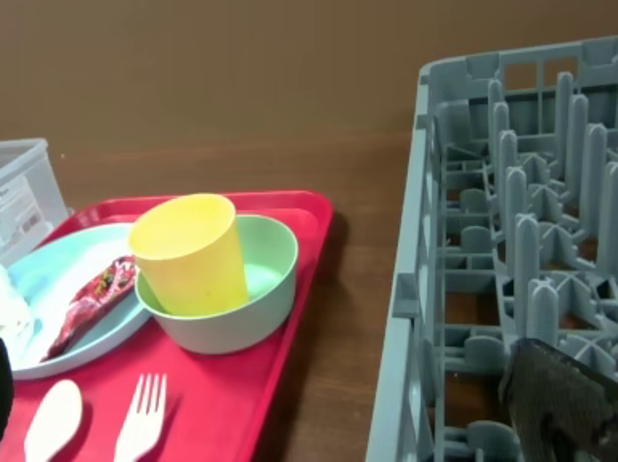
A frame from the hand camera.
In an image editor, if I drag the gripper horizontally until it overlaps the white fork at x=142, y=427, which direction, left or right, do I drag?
Left.
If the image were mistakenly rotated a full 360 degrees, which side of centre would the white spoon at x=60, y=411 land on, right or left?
Left.
